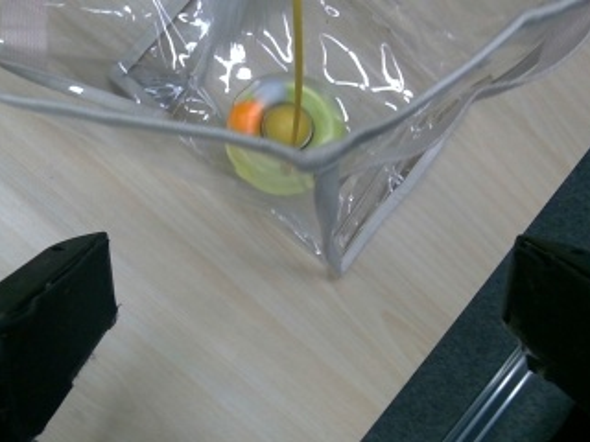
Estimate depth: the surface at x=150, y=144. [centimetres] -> 31.4 cm
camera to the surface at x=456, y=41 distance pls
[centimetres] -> 37.4 cm
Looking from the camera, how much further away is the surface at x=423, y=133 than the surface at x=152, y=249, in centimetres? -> 5.0 cm
